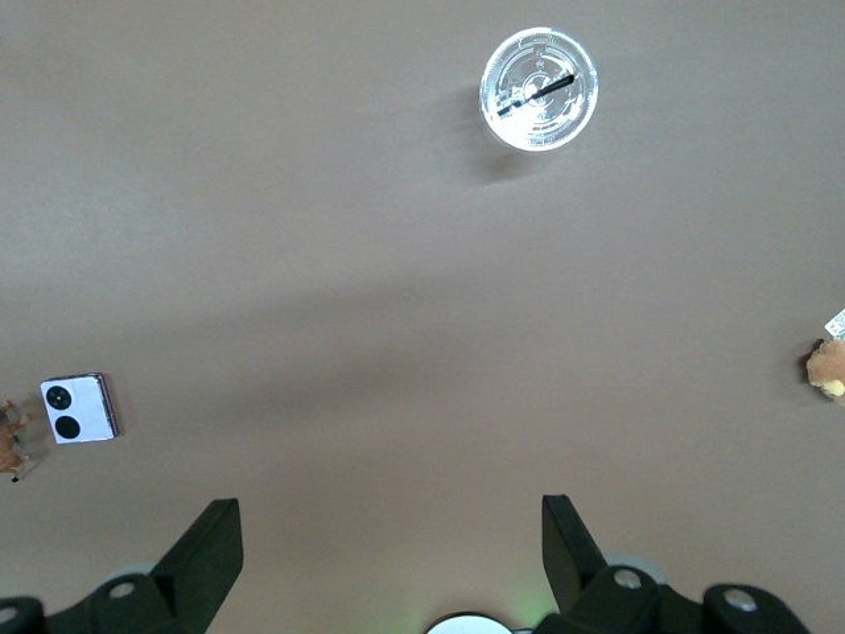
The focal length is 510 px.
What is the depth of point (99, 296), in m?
0.618
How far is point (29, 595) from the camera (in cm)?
71.6
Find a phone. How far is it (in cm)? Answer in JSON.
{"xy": [79, 410], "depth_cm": 63.2}
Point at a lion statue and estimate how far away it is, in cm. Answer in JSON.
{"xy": [13, 443], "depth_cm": 65.6}
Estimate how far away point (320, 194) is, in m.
0.584
